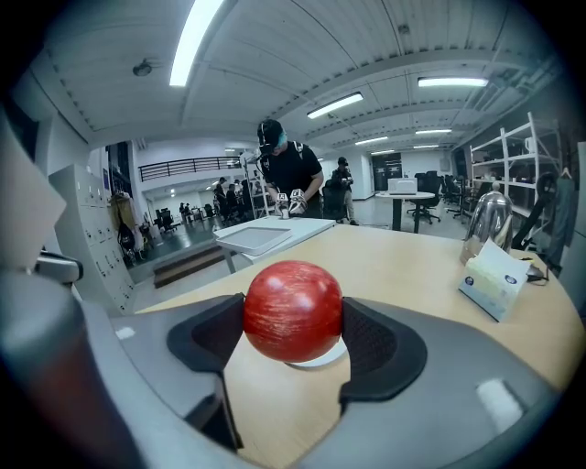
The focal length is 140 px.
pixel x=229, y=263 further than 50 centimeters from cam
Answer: yep
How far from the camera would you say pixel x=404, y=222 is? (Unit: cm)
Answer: Depth: 277.4 centimeters.
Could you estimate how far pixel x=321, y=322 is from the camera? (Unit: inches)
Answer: Estimated at 2.8 inches.
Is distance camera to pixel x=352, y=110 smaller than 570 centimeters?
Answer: yep
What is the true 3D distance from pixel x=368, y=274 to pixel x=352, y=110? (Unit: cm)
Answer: The distance is about 417.6 centimeters.
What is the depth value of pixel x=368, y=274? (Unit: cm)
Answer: Estimated at 33.3 centimeters.
